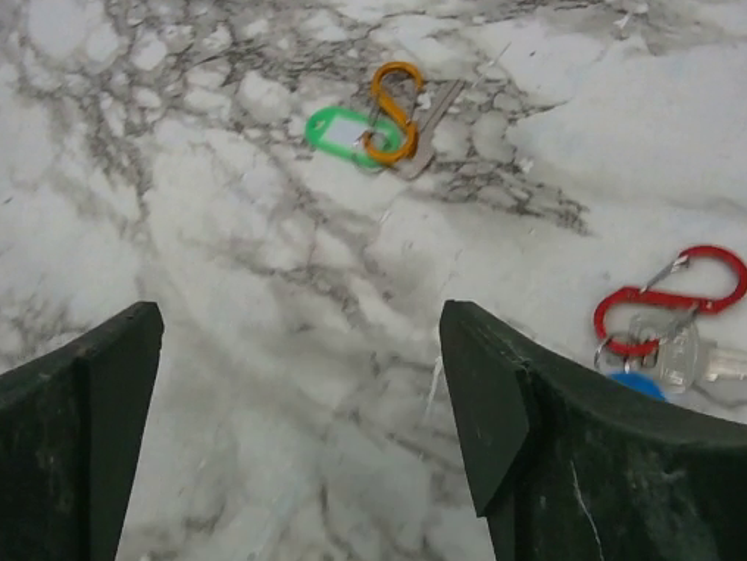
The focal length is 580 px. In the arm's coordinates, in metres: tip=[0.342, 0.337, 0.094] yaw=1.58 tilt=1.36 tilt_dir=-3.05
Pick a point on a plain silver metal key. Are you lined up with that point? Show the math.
Plain silver metal key: pixel (721, 362)
Going straight down, the gripper lands at: (381, 379)
Offset right in the image ≈ 0.111 m
Offset up in the image ≈ -0.006 m (measured in the arm's xy plane; from this camera angle, the point appears above the landing spot)
Image right, in the arm's axes = (cos(yaw), sin(yaw)) = (cos(1.58), sin(1.58)) = (-0.009, 1.000)
Image up, in the arm's axes = (-sin(yaw), cos(yaw)) = (-1.000, -0.009)
Move = offset right × image right + offset up × image up = 0.111 × (-0.009, 1.000) + (-0.006) × (-1.000, -0.009) = (0.005, 0.111) m
Goal = tip + move = (0.342, 0.337) + (0.005, 0.111) = (0.347, 0.448) m
Length of the move = √(0.005² + 0.111²) = 0.111 m
Lined up (within 0.02 m)? 0.111 ≥ 0.02, so no
